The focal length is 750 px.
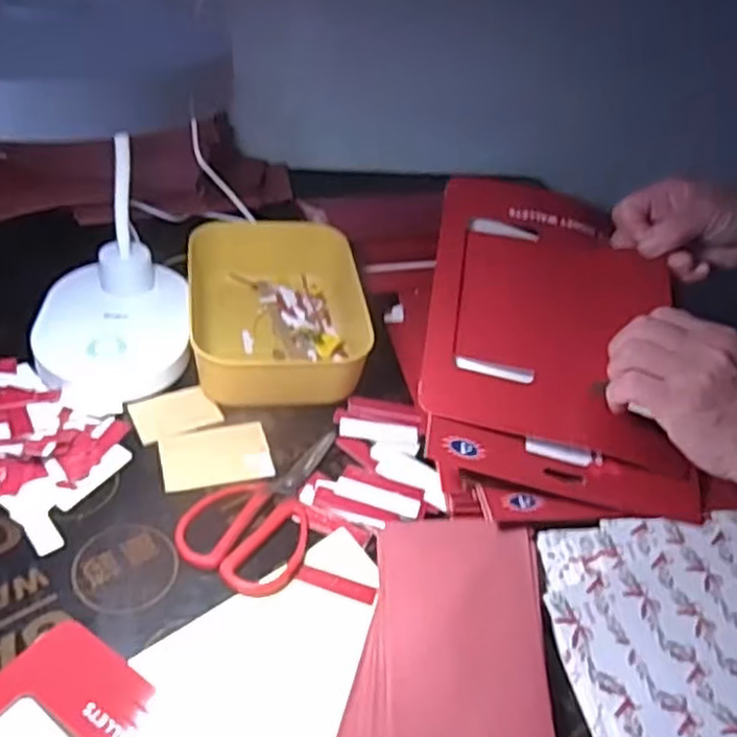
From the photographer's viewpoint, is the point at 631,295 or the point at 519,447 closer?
the point at 519,447

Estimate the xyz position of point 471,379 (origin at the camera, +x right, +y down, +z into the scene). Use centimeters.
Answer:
(7.0, 0.7, 51.3)

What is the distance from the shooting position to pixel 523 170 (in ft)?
3.583

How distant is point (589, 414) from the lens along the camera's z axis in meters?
0.511

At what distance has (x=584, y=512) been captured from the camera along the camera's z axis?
1.609 ft

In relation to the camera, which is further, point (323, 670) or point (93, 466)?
point (93, 466)

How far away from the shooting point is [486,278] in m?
0.565

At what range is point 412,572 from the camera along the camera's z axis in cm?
45.6

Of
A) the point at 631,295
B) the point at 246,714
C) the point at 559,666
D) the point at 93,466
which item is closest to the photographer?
the point at 246,714

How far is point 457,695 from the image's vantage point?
40.3 cm

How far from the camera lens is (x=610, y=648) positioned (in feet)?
1.405

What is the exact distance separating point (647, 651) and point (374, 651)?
157 millimetres

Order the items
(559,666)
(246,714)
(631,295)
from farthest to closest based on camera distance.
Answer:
(631,295) → (559,666) → (246,714)

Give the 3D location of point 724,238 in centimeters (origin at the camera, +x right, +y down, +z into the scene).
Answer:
(26.6, -9.7, 56.1)

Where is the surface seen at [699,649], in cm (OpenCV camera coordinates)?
(19.2, 16.3, 43.6)

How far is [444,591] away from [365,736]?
0.297ft

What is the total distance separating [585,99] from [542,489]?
0.715 m

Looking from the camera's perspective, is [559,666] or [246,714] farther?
[559,666]

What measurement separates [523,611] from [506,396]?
143 millimetres

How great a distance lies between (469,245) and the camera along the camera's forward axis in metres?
0.578

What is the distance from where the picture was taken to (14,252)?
2.286 ft

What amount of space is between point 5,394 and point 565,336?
416 mm

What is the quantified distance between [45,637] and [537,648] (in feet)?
0.916
